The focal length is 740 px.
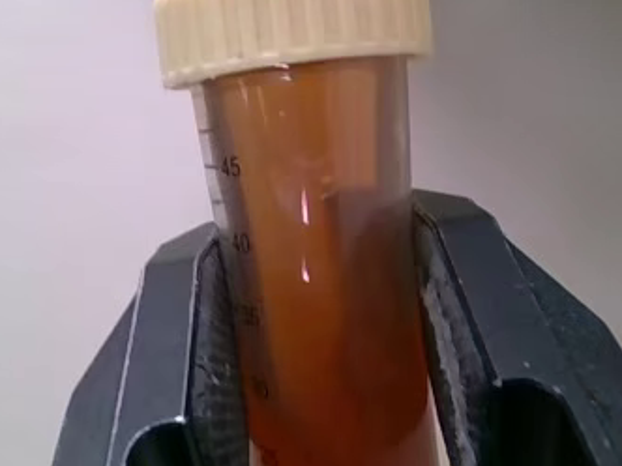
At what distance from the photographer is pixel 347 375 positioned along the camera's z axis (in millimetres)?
84

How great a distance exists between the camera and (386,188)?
83 mm

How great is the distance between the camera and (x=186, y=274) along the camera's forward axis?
0.081m

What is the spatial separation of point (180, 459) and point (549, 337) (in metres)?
0.034

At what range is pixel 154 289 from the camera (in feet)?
0.261

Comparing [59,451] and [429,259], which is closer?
[59,451]

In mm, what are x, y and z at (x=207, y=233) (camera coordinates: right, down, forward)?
(-13, 0, 90)

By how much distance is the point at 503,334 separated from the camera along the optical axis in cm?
6.8

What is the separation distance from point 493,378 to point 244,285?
3.1cm

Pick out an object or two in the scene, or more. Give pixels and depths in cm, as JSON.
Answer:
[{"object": "brown-liquid tube", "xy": [323, 302], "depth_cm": 8.2}]

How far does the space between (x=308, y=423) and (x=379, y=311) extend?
15mm

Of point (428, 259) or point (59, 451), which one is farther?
point (428, 259)

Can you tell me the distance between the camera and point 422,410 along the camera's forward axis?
90 millimetres

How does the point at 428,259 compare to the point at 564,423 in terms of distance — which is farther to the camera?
the point at 428,259

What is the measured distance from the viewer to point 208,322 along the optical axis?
76 millimetres

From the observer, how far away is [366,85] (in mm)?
80

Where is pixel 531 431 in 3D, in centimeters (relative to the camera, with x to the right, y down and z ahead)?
(1.9, 1.7, 6.5)
